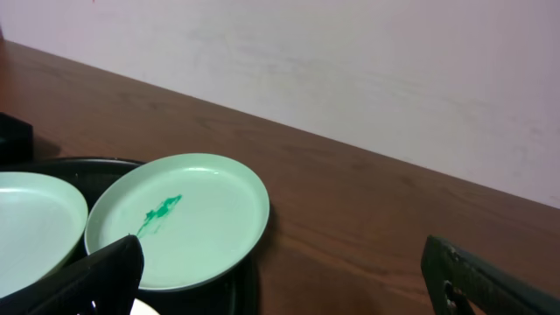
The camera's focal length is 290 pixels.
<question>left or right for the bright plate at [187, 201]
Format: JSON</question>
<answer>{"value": "left"}</answer>
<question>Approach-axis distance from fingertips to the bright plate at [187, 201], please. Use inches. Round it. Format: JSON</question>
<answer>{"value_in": 8}</answer>
